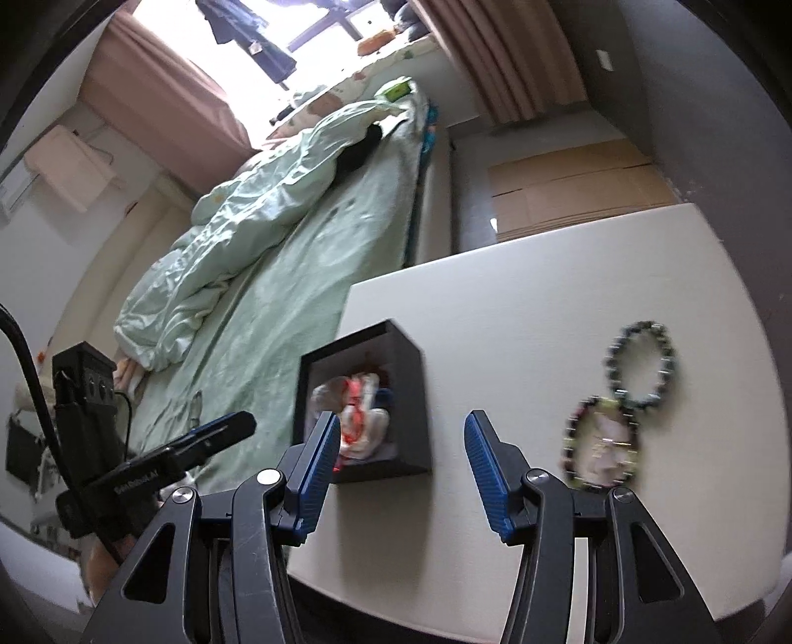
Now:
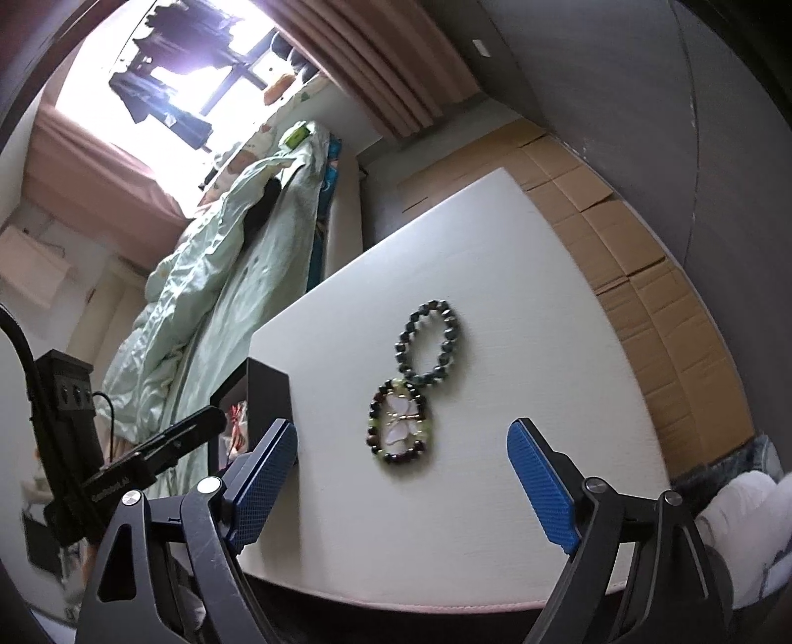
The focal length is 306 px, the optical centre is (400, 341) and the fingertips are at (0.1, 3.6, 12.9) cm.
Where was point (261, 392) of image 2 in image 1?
[403, 369]
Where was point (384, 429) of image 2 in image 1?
[585, 453]
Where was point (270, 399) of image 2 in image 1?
[407, 378]
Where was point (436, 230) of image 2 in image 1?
[623, 243]
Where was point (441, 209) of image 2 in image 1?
[625, 223]
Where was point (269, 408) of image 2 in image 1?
[408, 390]
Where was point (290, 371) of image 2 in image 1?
[425, 346]
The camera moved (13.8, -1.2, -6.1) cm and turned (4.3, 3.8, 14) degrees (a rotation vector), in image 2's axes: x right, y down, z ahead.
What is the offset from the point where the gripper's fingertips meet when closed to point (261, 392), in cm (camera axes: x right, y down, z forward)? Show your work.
In image 1: (403, 369)
Lens distortion: too large to triangulate
Depth by eye ≈ 28.9 cm
Right of the camera ≈ -14.3 cm
Down from the camera ≈ 5.3 cm
From the fingertips = (right, down, depth) - fingertips = (-14.3, 5.3, 28.9) - (0.1, 3.6, 12.9) = (-14.4, 1.7, 16.0) cm
If I closed now, would that point be between the fingertips? no
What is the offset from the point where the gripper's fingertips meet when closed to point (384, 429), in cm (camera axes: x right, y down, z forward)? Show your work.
In image 1: (585, 453)
Lens distortion: too large to triangulate
Depth by eye ≈ 22.9 cm
Right of the camera ≈ -1.2 cm
Down from the camera ≈ 6.8 cm
From the fingertips = (right, down, depth) - fingertips = (-1.2, 6.8, 22.9) - (0.1, 3.6, 12.9) = (-1.3, 3.2, 10.0) cm
If I closed now, would that point be between the fingertips? no
